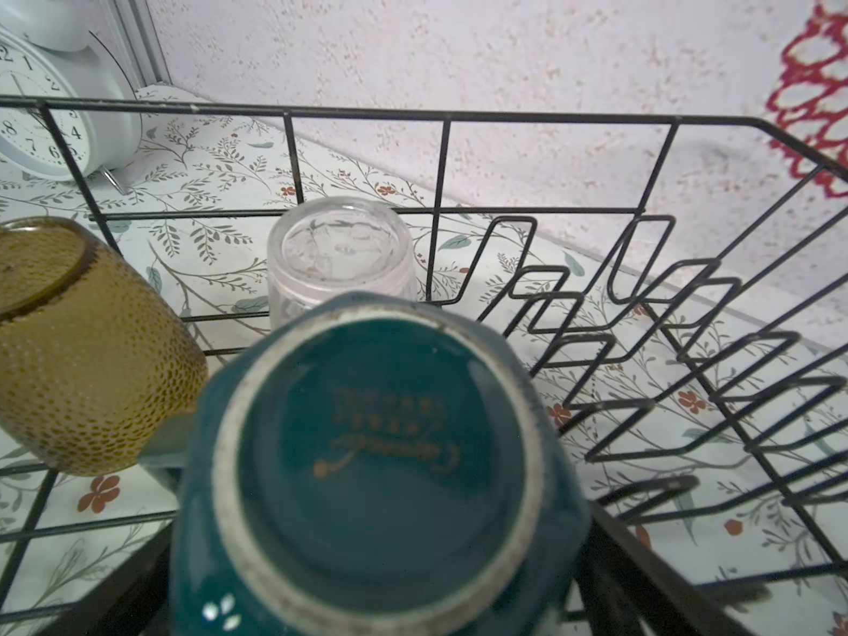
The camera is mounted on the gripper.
the white alarm clock at 24,50 in-plane gripper correction:
Left 26 centimetres; up 13 centimetres.
Wrist-cam up/down from the gripper axis toward the amber tumbler at 53,333:
Up.
the rack at 631,587 distance from fingertips:
5 centimetres.
the amber tumbler at 53,333 L/R of the gripper:
Left.
